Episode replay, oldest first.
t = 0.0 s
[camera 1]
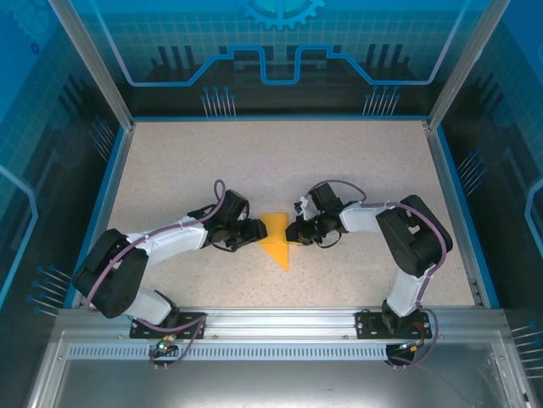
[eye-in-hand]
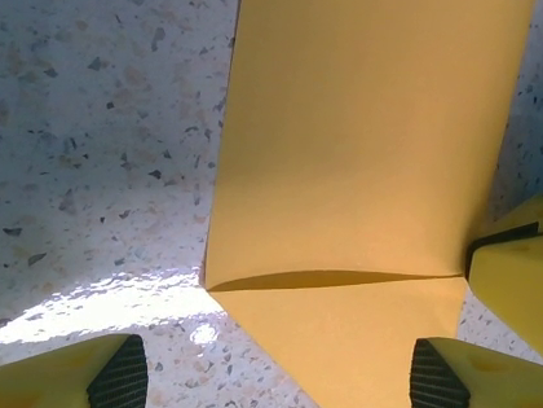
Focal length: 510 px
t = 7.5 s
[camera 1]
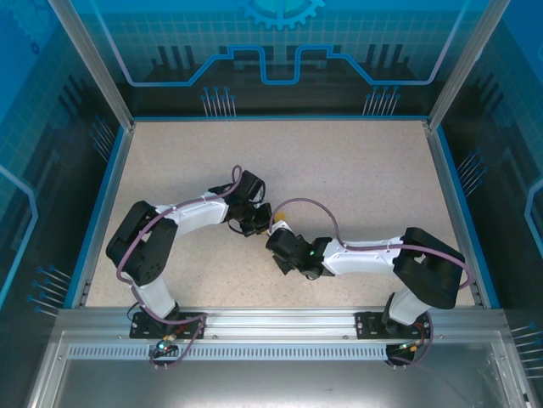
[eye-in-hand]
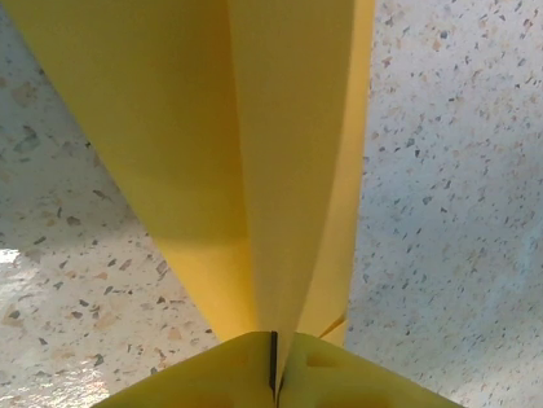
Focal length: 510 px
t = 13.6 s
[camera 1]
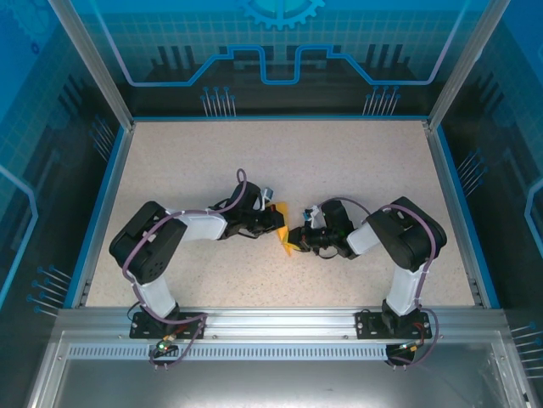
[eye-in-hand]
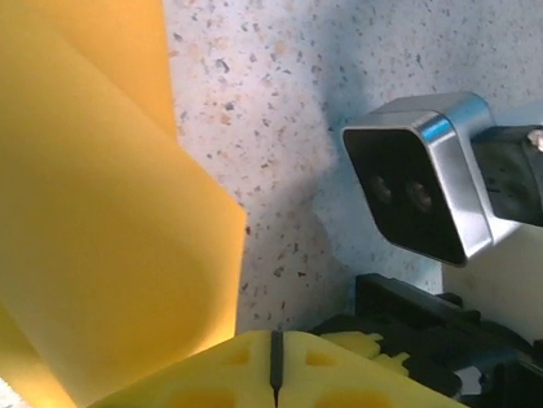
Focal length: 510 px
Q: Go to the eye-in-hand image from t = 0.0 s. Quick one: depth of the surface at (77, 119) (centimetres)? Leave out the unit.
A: 10.1
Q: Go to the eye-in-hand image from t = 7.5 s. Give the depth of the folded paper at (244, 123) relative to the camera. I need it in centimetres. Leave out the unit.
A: 10.6
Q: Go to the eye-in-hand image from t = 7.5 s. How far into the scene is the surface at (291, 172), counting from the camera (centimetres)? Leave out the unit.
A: 10.5
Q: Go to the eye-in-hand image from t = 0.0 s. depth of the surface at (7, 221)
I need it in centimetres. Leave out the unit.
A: 10.0
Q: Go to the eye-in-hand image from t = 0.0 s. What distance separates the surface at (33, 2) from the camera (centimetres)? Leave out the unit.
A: 9.1
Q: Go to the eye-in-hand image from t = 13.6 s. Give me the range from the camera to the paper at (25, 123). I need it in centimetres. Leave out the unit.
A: 8.4
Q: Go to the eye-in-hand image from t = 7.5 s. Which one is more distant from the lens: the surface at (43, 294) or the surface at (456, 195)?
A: surface at (456, 195)
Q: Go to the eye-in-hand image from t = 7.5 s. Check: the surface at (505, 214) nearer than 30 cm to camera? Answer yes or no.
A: Yes
